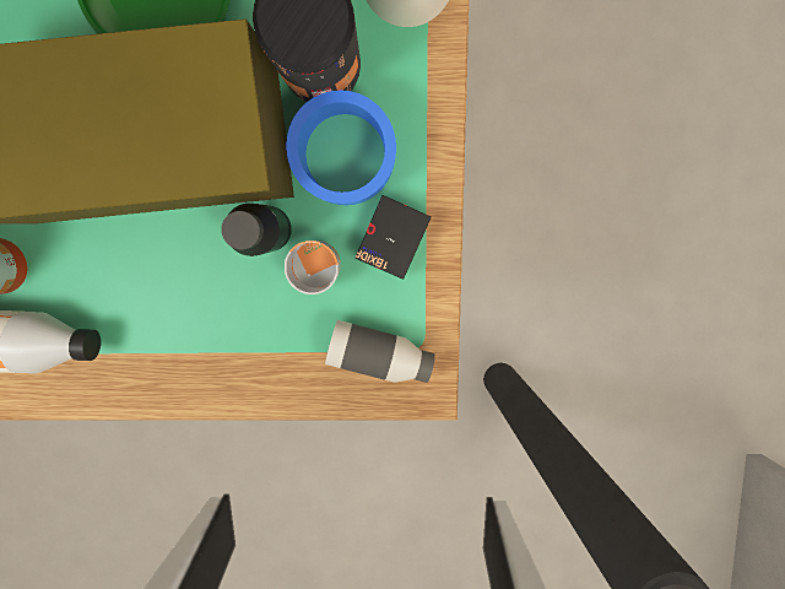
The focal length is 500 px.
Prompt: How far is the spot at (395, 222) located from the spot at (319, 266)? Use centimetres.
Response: 8.8 cm

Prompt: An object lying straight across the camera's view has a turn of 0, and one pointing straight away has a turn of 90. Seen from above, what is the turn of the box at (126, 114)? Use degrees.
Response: 6 degrees

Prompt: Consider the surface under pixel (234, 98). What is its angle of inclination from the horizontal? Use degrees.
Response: 0 degrees

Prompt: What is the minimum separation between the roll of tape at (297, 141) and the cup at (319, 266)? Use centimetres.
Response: 3.7 cm

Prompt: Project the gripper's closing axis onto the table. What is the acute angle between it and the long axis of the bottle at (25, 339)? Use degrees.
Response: 3 degrees

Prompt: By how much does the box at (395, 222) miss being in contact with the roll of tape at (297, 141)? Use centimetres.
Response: 0.5 cm

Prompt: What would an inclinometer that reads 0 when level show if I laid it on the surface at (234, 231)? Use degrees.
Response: 0 degrees

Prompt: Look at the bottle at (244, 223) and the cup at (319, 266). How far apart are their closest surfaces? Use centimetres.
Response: 1.1 cm

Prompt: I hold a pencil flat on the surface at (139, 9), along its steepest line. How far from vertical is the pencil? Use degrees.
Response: 90 degrees

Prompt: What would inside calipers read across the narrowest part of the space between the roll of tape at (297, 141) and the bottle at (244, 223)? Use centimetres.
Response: 3.4 cm

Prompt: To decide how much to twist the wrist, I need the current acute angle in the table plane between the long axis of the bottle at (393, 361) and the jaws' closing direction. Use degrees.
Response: 15 degrees

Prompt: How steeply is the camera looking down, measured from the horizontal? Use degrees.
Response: 82 degrees

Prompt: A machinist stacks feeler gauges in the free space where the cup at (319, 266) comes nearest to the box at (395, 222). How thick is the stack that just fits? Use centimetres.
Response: 1.6 cm

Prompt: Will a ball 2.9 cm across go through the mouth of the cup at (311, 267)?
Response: Yes

